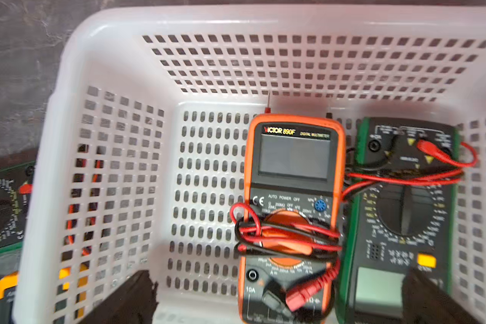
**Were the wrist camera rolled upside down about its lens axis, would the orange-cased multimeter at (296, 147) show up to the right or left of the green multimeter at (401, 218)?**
Right

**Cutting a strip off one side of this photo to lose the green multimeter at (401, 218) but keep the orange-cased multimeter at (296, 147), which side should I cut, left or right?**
Right

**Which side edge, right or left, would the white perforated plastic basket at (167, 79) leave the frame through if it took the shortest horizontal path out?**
Left

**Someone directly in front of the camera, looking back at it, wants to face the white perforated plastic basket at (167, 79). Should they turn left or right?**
Right

